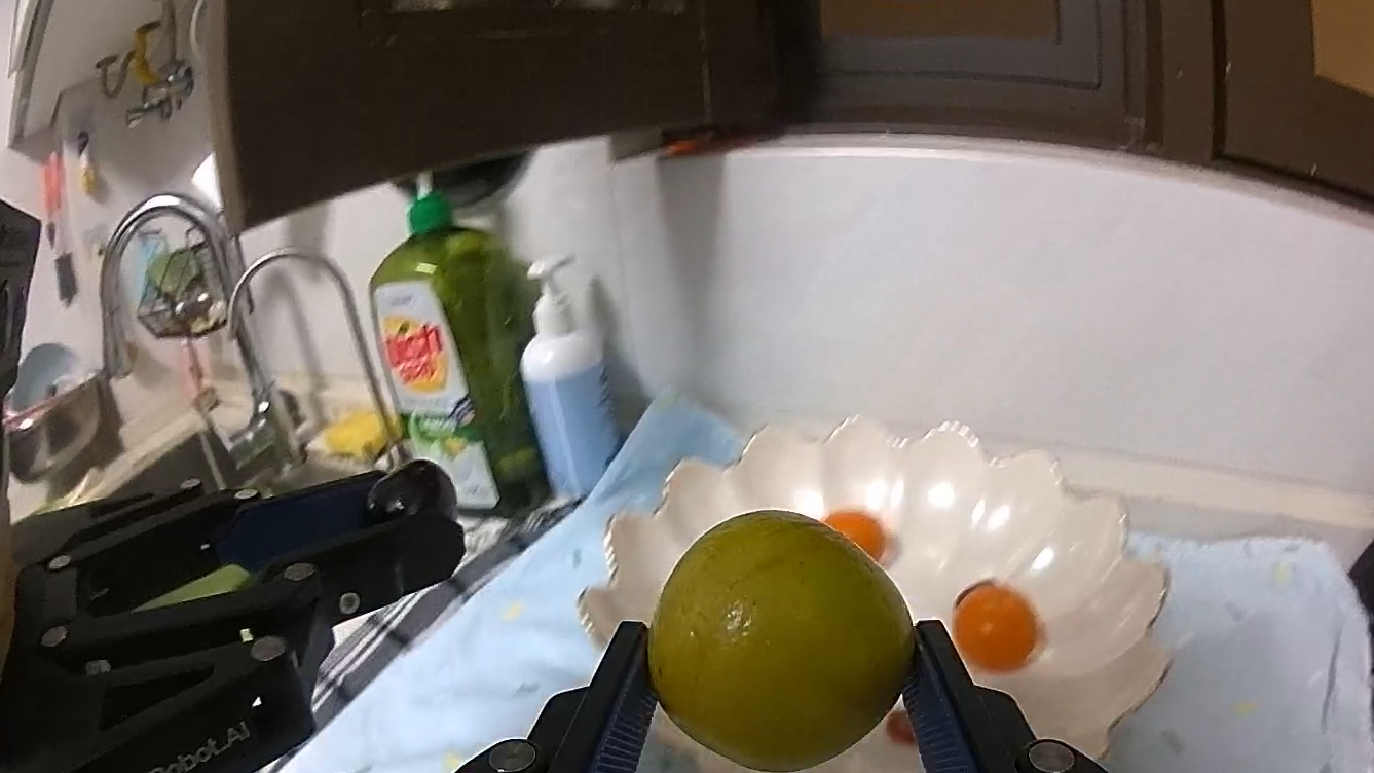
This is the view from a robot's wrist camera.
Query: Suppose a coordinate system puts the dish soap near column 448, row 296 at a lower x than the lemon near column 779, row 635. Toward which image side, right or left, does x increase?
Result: right
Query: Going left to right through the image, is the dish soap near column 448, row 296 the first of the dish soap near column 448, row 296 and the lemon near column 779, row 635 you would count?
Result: yes
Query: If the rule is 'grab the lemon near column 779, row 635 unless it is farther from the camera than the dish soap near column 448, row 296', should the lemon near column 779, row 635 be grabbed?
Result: yes
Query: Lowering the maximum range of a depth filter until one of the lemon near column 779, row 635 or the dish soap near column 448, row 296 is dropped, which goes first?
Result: the dish soap
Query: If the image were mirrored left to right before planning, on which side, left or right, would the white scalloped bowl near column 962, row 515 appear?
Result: left
